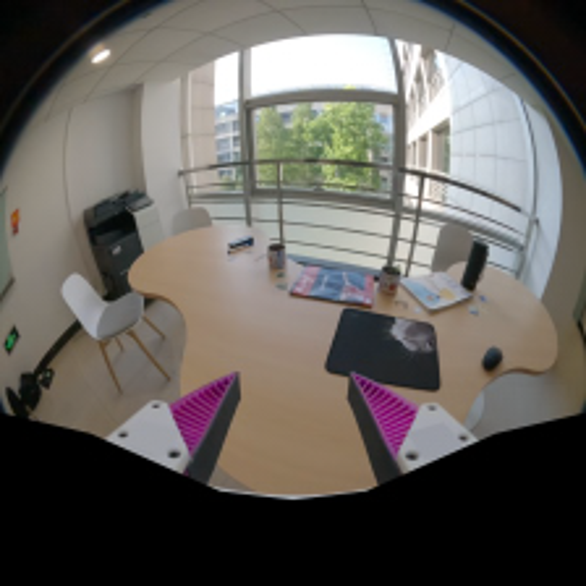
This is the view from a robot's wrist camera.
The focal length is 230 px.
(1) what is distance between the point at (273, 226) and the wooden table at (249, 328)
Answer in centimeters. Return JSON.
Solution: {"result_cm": 192}
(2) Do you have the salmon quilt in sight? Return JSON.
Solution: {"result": false}
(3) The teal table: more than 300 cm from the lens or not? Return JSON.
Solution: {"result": null}
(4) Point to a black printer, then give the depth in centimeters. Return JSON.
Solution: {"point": [116, 241], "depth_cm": 148}
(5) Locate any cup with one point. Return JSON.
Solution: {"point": [275, 257]}
